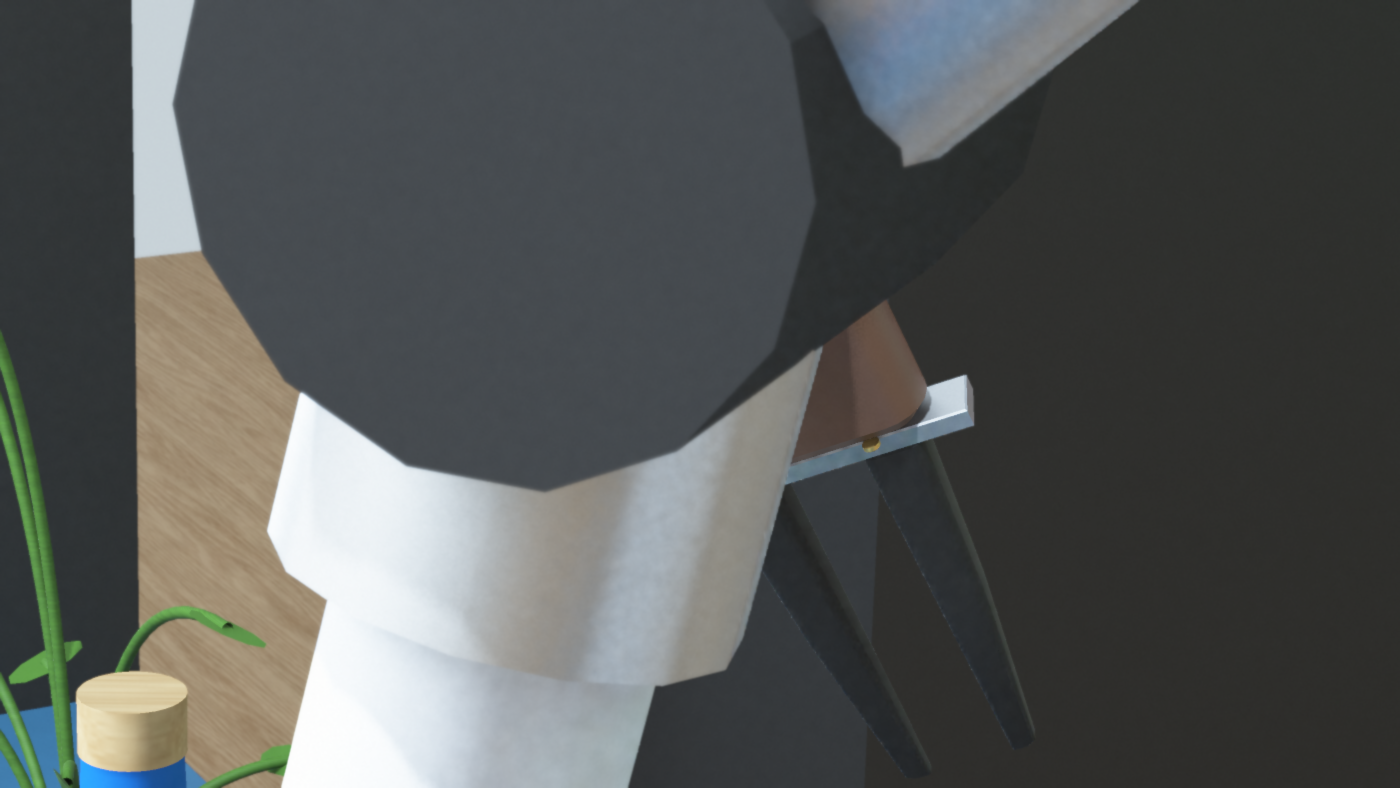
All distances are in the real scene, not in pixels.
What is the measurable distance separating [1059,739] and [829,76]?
1542 millimetres

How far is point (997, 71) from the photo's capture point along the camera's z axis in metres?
0.460

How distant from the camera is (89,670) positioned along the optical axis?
184.7 cm

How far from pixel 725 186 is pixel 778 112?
0.011 m

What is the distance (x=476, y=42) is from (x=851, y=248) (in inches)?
1.98

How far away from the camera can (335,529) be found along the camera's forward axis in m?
0.494

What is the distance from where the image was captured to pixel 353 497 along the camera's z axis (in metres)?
0.492

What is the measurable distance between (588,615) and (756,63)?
0.080 metres

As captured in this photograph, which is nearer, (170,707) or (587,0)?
(587,0)

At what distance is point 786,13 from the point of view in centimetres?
44.4

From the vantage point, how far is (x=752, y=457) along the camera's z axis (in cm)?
49.4

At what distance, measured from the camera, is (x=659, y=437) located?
0.462 metres

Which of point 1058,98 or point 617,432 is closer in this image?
point 617,432

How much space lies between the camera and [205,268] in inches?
222.06

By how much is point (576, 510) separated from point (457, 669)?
30 millimetres

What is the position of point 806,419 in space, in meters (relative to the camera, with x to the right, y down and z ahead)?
(0.028, 0.007, 1.044)

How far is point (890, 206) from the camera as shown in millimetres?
475

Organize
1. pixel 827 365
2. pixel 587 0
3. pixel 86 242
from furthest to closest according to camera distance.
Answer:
pixel 86 242
pixel 827 365
pixel 587 0

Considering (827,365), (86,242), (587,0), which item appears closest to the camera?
(587,0)

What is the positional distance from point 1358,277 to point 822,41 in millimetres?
1560

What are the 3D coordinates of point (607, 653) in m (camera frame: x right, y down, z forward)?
(-0.011, 0.032, 0.491)

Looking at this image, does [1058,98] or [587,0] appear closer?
[587,0]

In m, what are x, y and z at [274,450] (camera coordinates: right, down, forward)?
(-0.525, 0.070, 4.901)
